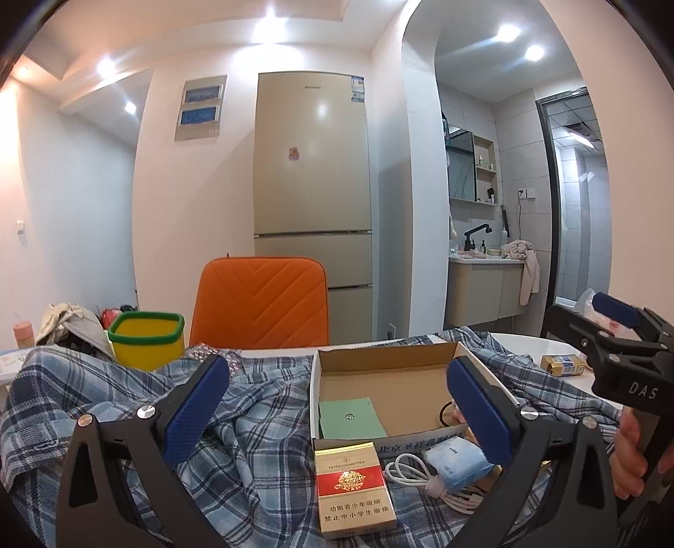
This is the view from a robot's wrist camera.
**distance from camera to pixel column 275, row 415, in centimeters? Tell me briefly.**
Estimated at 29.6 centimetres.

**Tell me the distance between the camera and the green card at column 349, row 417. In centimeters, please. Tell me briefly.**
Estimated at 28.2 centimetres.

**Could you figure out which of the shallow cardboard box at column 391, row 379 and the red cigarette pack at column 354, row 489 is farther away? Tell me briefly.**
It's the shallow cardboard box.

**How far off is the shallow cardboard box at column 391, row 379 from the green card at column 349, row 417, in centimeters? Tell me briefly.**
About 10.7 centimetres.

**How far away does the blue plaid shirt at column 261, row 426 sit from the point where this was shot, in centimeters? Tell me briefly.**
26.2 centimetres.

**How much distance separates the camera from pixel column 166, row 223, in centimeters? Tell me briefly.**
Roughly 135.9 centimetres.

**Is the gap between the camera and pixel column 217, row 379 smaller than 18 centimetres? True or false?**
true

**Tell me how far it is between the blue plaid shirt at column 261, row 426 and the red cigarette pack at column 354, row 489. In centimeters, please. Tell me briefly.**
roughly 14.9 centimetres

